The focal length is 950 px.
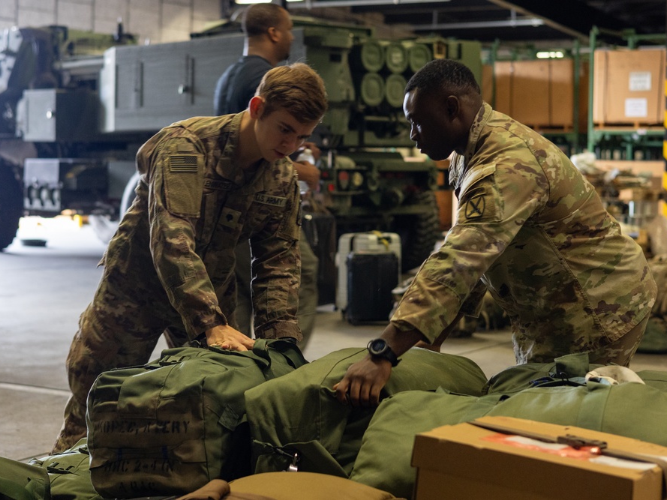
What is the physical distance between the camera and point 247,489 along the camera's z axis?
1959 millimetres

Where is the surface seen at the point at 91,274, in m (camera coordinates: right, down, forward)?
(-2.66, 0.27, 10.42)

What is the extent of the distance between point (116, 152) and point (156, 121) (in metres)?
1.63

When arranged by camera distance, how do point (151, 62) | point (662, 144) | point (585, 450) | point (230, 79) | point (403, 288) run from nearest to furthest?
point (585, 450) < point (230, 79) < point (403, 288) < point (151, 62) < point (662, 144)

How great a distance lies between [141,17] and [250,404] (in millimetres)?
18760

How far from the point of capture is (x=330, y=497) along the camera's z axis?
189 cm

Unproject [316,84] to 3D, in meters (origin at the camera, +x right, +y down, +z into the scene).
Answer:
(-0.05, -0.47, 2.67)

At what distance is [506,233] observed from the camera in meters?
2.24

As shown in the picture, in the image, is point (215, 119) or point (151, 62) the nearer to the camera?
point (215, 119)

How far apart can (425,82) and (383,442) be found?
3.08ft

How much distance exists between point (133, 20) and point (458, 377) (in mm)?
18426

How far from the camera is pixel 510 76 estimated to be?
47.5ft

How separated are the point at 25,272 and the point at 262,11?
6.95 meters

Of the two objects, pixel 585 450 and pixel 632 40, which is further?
pixel 632 40

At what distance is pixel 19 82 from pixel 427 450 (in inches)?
446

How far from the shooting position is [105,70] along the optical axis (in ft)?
35.4

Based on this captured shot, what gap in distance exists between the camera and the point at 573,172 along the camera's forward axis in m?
2.50

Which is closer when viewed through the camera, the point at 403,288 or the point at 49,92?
the point at 403,288

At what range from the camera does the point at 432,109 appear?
246 centimetres

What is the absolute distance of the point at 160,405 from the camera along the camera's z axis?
85.7 inches

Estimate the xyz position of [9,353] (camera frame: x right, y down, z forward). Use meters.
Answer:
(-2.09, 0.67, 6.14)

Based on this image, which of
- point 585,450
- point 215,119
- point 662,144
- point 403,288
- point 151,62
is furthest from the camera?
point 662,144

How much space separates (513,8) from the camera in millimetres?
13341
